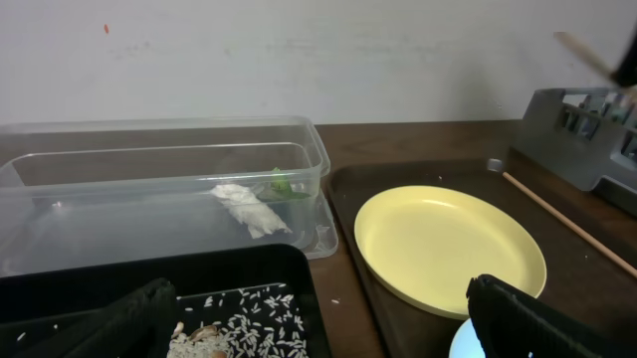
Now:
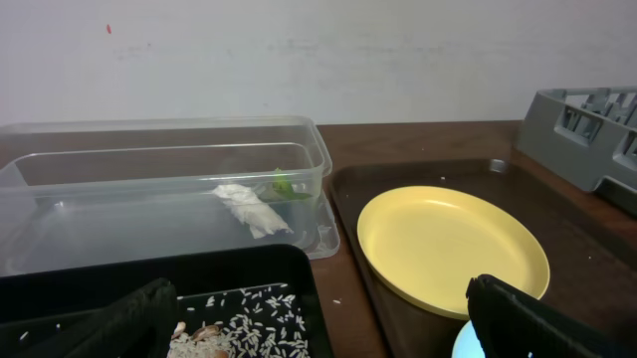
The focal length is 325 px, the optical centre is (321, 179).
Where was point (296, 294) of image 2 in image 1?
[294, 294]
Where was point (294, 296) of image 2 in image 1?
[292, 296]
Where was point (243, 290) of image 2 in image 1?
[241, 290]
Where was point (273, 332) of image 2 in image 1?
[271, 332]
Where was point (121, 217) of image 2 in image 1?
[119, 217]
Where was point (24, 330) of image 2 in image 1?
[21, 331]
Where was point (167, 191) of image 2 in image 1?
[165, 191]
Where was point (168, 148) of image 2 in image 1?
[166, 148]
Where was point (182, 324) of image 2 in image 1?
[181, 324]
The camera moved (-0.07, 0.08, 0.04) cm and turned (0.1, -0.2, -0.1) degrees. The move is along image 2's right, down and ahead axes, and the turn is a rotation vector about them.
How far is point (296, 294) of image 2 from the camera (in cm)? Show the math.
Match in image 1: (294, 294)
Lens distortion: small
Without the rotation = (294, 294) rotated by (-0.1, 0.2, 0.1) degrees = (295, 295)
Disparity in x = 295 − 296 = -1 px, too small to triangulate
Depth by eye ≈ 28.3 cm
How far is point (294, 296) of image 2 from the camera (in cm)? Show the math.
Match in image 1: (292, 296)
Lens distortion: small
Without the rotation = (292, 296) rotated by (-0.1, 0.2, 0.1) degrees = (293, 297)
Disparity in x = 293 − 294 = -1 px, too small to triangulate
Depth by eye ≈ 28.2 cm
